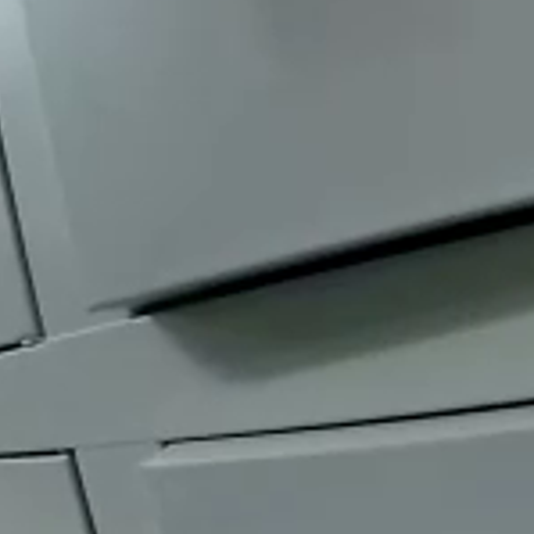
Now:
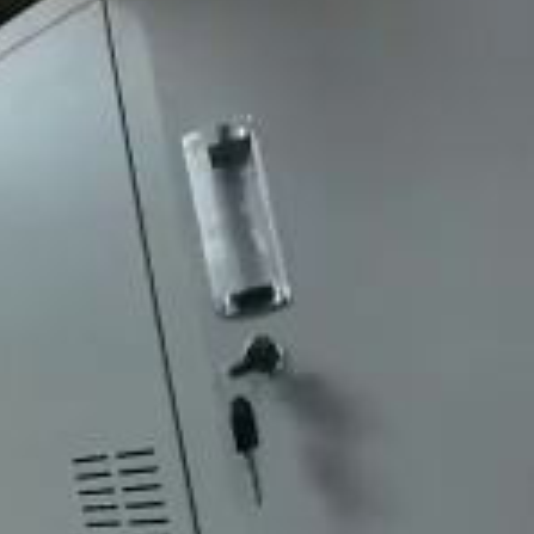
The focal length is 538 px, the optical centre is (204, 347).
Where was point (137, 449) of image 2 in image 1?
out of view
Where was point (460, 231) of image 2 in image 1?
out of view
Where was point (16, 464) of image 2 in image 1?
out of view
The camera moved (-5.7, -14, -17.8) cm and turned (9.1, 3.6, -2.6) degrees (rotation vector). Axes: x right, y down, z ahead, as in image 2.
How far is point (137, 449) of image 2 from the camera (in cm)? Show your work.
In image 1: out of view, so can't triangulate
Estimated depth ≈ 33.7 cm
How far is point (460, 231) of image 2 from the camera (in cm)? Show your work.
In image 1: out of view, so can't triangulate
Estimated depth ≈ 24.7 cm
